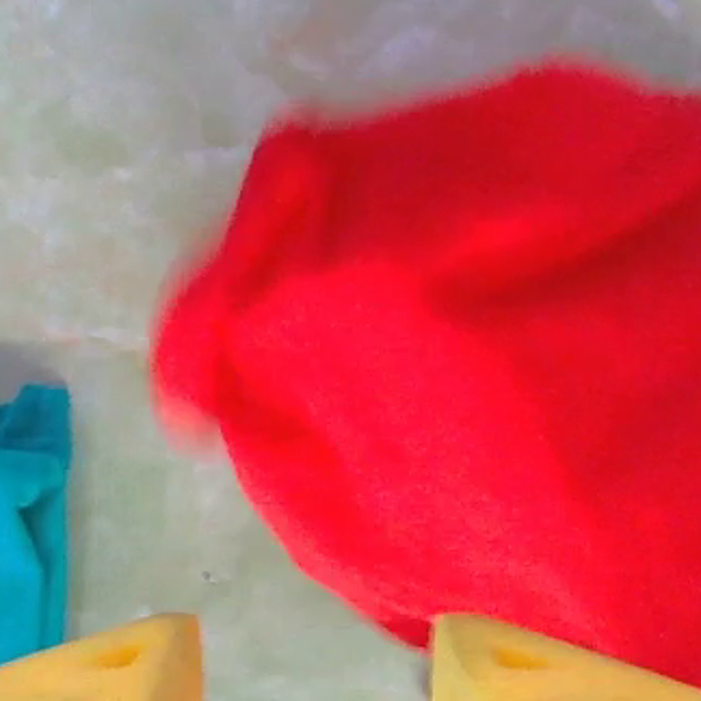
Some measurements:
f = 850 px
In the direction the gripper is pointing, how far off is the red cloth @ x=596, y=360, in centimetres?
15.1 cm.

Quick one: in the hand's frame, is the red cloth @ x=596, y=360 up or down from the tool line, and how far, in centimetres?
5.7 cm down.

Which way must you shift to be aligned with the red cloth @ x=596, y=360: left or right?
Right.

